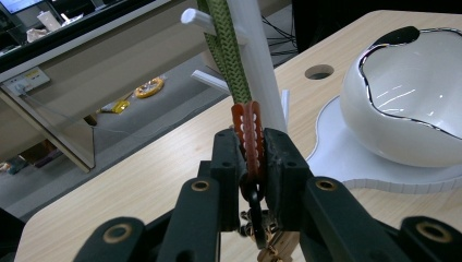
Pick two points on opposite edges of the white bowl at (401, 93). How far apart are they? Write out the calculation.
Actual size ≈ 12.1 cm
Edges: (400, 28), (400, 163)
Apparent size = 163 − 28 = 135 px
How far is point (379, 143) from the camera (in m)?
0.208
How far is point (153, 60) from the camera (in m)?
1.448
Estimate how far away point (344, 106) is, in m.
0.235
